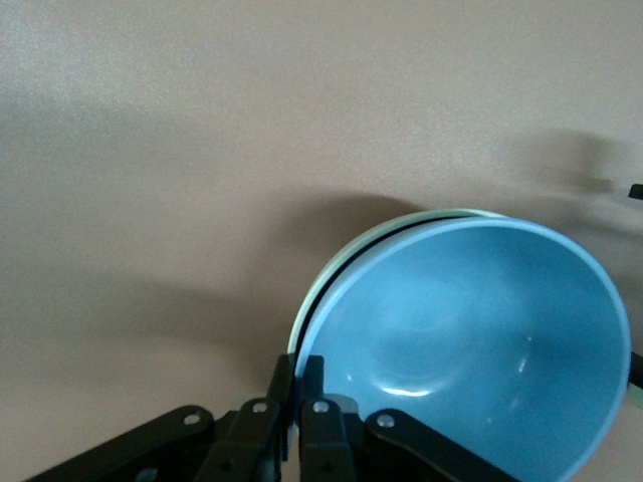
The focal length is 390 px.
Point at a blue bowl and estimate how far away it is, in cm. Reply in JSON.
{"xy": [483, 326], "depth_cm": 19.4}
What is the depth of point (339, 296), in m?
0.137
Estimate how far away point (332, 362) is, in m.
0.186
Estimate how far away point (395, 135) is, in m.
0.195
